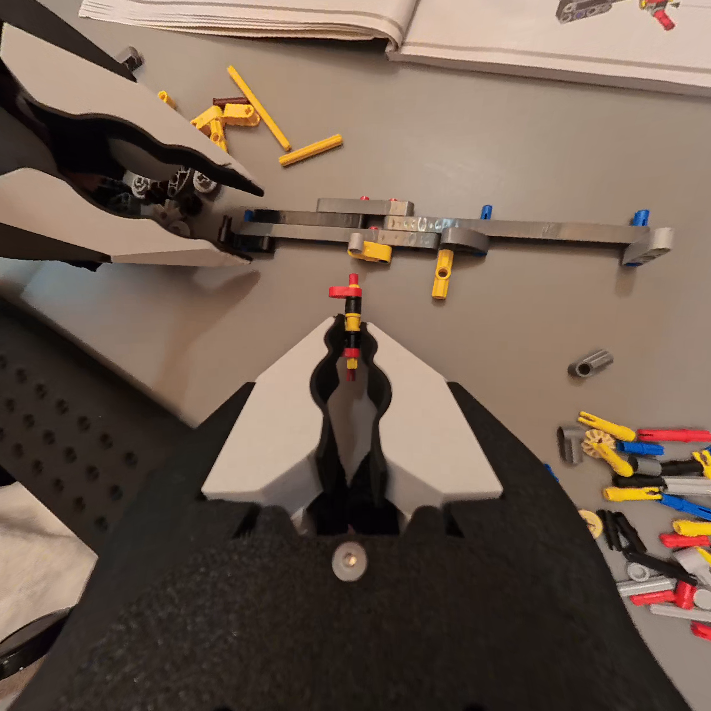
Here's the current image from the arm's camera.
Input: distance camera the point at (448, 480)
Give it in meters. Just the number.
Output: 0.066
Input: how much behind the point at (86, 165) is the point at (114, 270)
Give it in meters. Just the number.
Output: 0.059
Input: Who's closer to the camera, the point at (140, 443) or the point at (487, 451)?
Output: point at (487, 451)
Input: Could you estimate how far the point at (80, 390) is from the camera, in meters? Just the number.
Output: 0.193
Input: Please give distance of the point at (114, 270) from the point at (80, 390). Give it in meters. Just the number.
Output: 0.087
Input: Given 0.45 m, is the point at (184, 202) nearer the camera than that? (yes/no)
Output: Yes.
